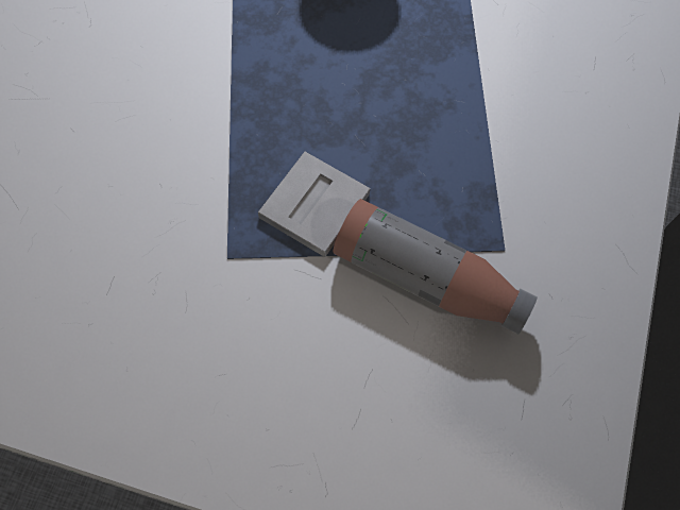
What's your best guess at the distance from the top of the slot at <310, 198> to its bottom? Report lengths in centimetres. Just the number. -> 0.4
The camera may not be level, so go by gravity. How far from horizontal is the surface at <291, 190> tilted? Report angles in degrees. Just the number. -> 0
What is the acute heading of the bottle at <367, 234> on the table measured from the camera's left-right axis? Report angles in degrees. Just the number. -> 28
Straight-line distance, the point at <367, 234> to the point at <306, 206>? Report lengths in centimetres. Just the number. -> 7.1
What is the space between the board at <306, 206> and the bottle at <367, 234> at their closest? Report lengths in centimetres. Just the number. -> 0.5
